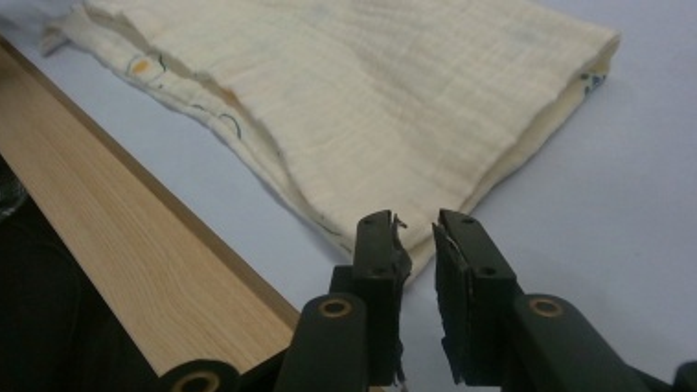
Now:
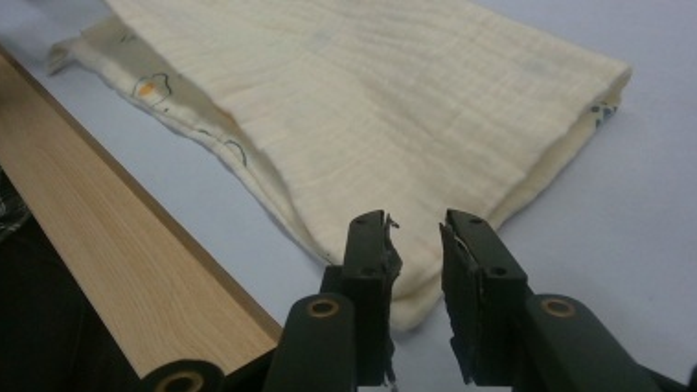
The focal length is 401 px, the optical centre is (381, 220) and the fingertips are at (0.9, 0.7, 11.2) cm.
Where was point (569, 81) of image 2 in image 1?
[559, 49]
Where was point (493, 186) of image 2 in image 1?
[485, 151]
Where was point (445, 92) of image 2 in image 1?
[437, 60]
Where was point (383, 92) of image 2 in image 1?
[377, 63]
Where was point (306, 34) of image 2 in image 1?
[305, 8]
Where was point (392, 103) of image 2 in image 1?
[386, 74]
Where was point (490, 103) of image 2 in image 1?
[481, 71]
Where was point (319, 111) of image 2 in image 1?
[311, 82]
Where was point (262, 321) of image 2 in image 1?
[257, 288]
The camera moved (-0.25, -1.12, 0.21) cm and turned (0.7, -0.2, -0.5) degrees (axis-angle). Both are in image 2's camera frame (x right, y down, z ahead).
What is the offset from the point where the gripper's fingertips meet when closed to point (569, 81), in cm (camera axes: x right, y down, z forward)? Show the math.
Match in image 1: (559, 49)
Lens distortion: small
Corrected for the turn = (559, 49) rotated by (-0.7, 0.2, 0.5) degrees = (561, 56)
Disparity in y = 56 - 81 = -25 px
Pixels from centre = 56 - 220 = -164 px
Depth = (focal length * move down - pixels from centre * move ahead) / disparity = (401 * (-1.12) - (-164) * 0.21) / (-25) = (-449.12 - (-34.44)) / (-25) = -414.68 / (-25) = 16.6 cm
Right of the camera = (x - centre x) * depth / focal length = (569 - 381) * 16.6 / 401 = 7.8 cm
Down from the camera = (y - centre y) * depth / focal length = (81 - 220) * 16.6 / 401 = -5.8 cm
From the fingertips = (right, down, depth) - fingertips = (7.8, -5.8, 16.6) - (0.9, 0.7, 11.2) = (6.9, -6.5, 5.4) cm
If I closed now, would that point be between the fingertips? no
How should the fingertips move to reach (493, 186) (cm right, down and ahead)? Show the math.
Match in image 1: (485, 151)
Lens distortion: small
Corrected for the turn = (485, 151) rotated by (-0.7, 0.2, 0.5) degrees = (487, 157)
Disparity in y = 157 - 186 = -29 px
Pixels from centre = 157 - 220 = -63 px
Depth = (focal length * move down - pixels from centre * move ahead) / disparity = (401 * (-1.12) - (-63) * 0.21) / (-29) = (-449.12 - (-13.23)) / (-29) = -435.89 / (-29) = 15.0 cm
Right of the camera = (x - centre x) * depth / focal length = (493 - 381) * 15.0 / 401 = 4.2 cm
Down from the camera = (y - centre y) * depth / focal length = (186 - 220) * 15.0 / 401 = -1.3 cm
From the fingertips = (right, down, depth) - fingertips = (4.2, -1.3, 15.0) - (0.9, 0.7, 11.2) = (3.3, -2.0, 3.8) cm
If I closed now, would that point be between the fingertips? no
